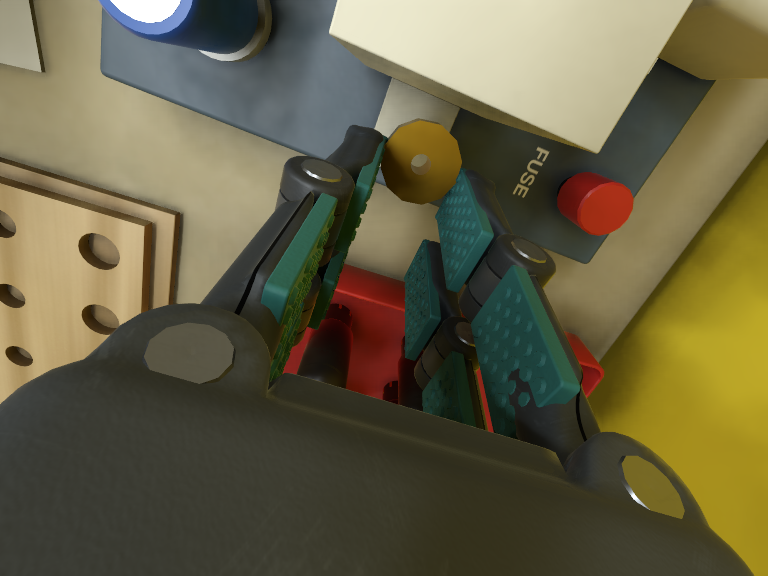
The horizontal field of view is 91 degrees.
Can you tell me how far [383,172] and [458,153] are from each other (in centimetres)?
2.5

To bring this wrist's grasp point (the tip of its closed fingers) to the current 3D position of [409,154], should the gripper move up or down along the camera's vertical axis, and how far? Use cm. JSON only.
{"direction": "up", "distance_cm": 2.7}

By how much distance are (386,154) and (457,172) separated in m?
0.024

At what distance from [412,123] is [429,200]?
0.025 metres

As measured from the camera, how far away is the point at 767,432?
0.204 m

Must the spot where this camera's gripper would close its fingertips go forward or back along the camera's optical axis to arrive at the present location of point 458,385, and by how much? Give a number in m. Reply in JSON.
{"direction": "back", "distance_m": 0.035}

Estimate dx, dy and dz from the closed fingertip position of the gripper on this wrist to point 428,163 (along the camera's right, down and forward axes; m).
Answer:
(0.012, -0.027, 0.006)

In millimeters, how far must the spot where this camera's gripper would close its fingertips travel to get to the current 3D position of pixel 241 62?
127

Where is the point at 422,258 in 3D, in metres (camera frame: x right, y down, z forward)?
(0.014, -0.011, 0.138)

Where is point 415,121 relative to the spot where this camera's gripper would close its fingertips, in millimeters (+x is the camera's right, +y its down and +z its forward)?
(6, -37, -6)

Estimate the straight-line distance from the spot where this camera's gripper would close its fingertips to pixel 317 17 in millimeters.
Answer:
120

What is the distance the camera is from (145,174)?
26.1cm

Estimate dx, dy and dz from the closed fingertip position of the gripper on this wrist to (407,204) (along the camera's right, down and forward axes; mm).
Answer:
(13, -42, 139)

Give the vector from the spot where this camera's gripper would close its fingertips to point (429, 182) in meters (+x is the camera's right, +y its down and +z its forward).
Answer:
(0.012, -0.019, 0.001)

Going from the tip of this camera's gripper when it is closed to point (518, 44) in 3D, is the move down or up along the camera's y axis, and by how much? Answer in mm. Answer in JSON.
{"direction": "up", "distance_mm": 32}

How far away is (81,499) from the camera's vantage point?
0.025 m

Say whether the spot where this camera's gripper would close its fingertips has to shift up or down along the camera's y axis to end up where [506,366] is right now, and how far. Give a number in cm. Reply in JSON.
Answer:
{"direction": "down", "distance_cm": 3.2}

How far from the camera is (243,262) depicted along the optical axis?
6.0 cm

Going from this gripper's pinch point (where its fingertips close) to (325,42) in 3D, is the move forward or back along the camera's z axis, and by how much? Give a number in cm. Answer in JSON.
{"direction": "forward", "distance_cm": 4.9}

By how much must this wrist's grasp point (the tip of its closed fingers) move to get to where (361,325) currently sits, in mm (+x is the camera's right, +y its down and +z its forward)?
(-22, 47, 182)
